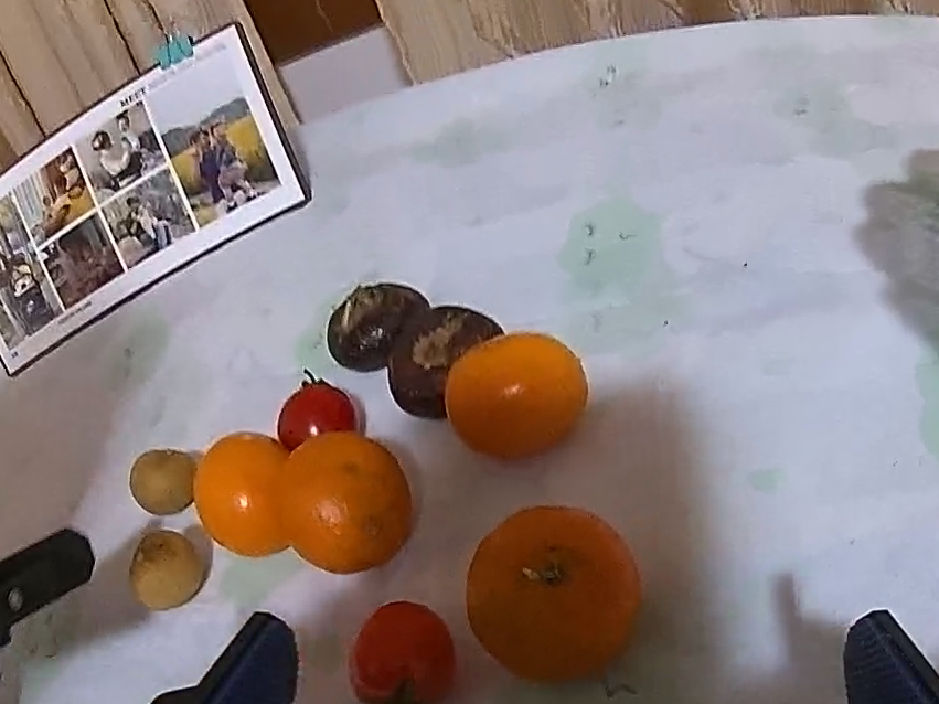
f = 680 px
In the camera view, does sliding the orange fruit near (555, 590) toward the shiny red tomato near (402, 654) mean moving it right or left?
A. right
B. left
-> B. left
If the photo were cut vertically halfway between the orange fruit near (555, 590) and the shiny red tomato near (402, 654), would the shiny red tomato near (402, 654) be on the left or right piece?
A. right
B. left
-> B. left
